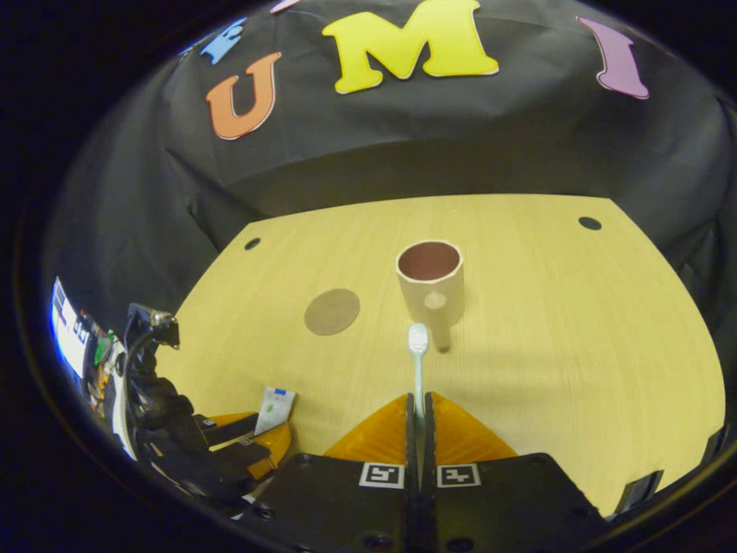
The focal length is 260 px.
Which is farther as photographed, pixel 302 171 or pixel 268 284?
pixel 302 171

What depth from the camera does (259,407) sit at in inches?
11.19

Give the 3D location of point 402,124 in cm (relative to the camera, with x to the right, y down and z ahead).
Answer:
(4.9, -35.4, 43.5)

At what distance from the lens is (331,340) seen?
1.108 feet

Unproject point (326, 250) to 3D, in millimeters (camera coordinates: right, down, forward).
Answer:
(-87, -60, 513)

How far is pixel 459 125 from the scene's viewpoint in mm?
397

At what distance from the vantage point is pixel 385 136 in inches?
18.37

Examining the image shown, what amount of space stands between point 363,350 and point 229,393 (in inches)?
9.38

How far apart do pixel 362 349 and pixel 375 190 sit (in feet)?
1.460

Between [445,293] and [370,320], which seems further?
[370,320]

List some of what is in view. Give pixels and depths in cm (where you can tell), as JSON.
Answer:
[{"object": "beige cup", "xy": [431, 291], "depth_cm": 24.8}, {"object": "round brown coaster", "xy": [332, 311], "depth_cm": 37.9}, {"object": "toothpaste", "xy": [276, 405], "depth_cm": 26.5}, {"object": "pale toothbrush", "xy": [417, 359]}]

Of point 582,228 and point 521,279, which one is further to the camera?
point 582,228

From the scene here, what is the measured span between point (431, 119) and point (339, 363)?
0.512 m

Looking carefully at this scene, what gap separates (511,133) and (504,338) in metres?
0.442

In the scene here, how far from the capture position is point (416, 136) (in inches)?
17.63

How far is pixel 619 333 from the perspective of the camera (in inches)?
7.67

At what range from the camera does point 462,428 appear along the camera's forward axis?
0.090 meters

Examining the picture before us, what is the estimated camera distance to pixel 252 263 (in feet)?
1.886
